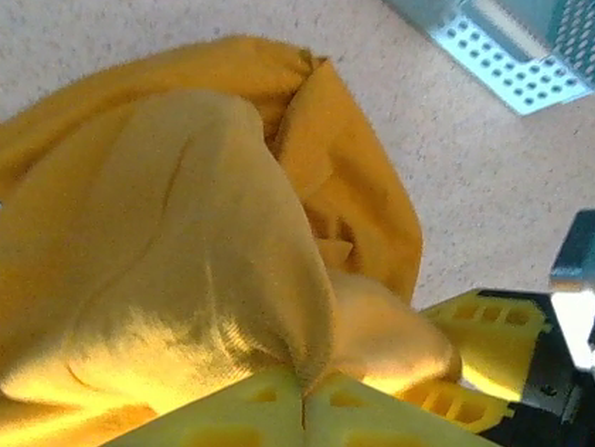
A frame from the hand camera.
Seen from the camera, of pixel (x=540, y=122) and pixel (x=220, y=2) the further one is pixel (x=540, y=122).
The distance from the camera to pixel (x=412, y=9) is 48 cm.
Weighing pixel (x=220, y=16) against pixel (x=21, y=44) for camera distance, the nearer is pixel (x=21, y=44).
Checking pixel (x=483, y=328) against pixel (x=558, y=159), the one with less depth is pixel (x=483, y=328).
